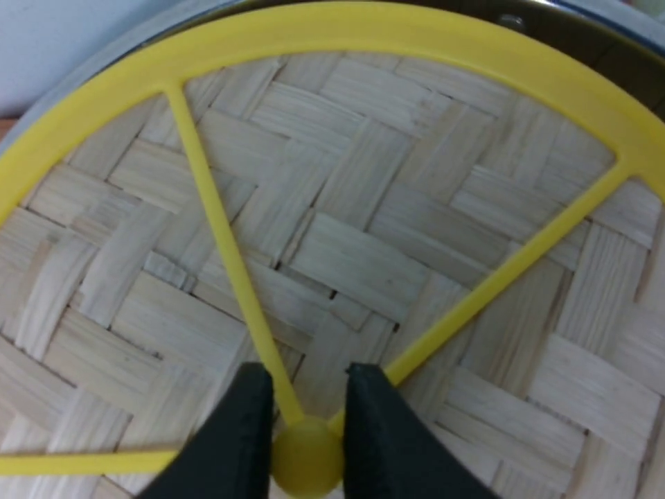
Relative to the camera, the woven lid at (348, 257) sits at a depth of 11.9 centimeters.
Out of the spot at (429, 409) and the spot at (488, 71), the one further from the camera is the spot at (488, 71).
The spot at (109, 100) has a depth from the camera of 13.1 centimeters.
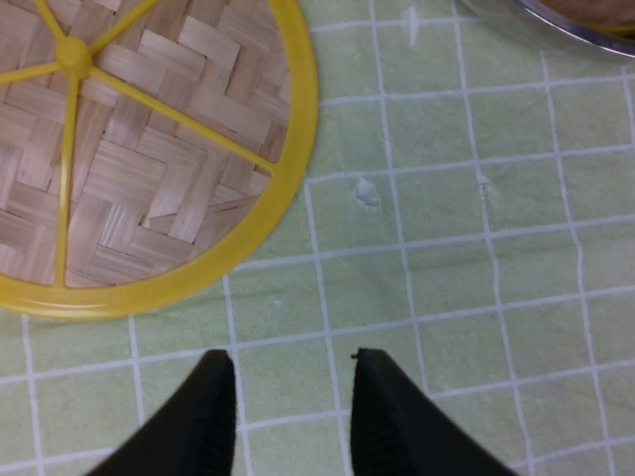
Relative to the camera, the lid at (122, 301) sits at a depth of 26.5 centimeters.
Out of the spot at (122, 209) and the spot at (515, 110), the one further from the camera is the spot at (515, 110).
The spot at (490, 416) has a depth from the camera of 30.8 centimeters.
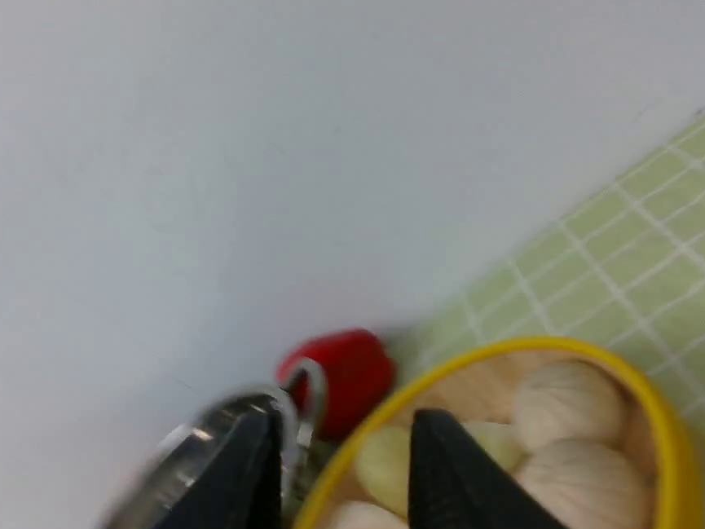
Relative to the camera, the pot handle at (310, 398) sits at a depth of 47.7 centimeters.
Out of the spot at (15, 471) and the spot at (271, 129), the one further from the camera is the spot at (15, 471).
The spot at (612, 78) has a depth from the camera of 55.3 centimeters.
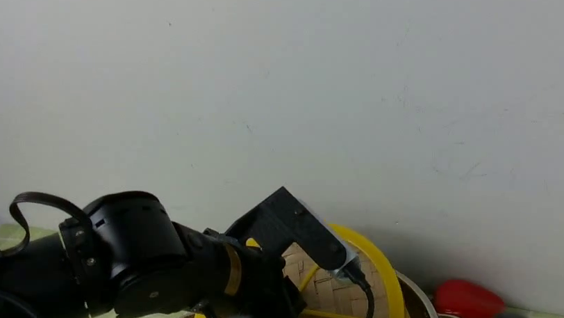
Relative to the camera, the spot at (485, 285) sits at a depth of 73.7 centimeters.
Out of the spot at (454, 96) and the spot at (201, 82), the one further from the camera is the spot at (201, 82).
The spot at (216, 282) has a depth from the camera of 44.3 centimeters.
